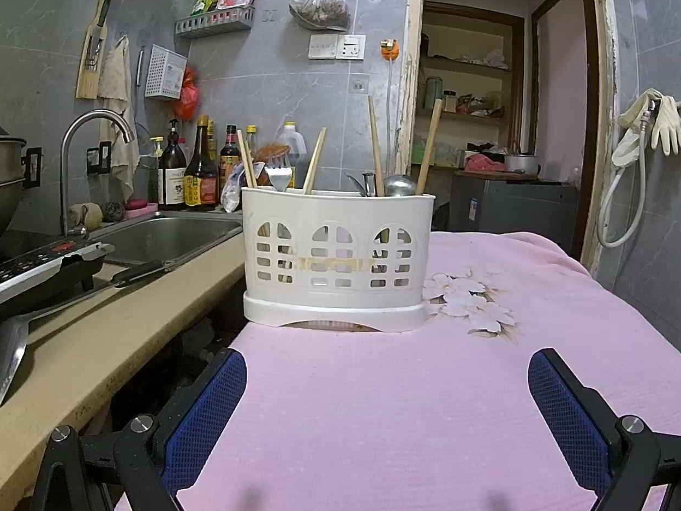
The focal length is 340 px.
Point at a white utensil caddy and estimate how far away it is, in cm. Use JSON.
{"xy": [337, 259], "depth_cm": 29.4}
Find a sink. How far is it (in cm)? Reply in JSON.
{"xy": [174, 237], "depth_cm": 74.8}
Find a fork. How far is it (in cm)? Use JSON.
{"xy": [280, 176], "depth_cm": 33.1}
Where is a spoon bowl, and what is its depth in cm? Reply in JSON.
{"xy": [399, 185], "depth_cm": 34.7}
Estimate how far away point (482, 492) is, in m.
0.139
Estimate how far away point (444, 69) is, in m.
2.064
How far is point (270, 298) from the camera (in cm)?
30.6
